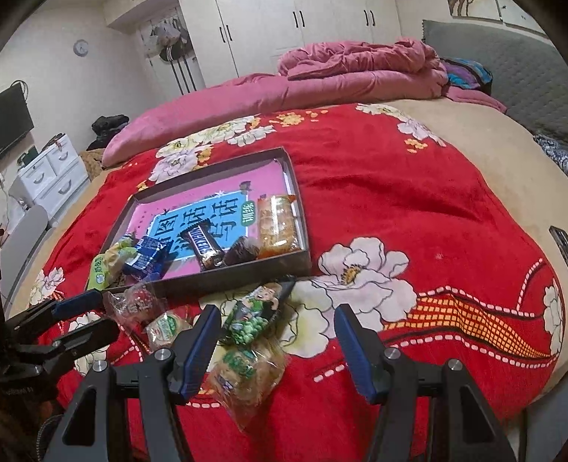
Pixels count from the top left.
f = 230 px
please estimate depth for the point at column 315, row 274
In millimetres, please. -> 220mm
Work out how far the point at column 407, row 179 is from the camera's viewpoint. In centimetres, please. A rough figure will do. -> 27cm
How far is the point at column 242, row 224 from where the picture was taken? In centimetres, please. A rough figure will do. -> 29cm
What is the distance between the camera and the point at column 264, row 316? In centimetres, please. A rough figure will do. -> 16cm
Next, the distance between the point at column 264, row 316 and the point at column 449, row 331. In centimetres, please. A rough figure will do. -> 15cm
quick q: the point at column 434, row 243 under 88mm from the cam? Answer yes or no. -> no
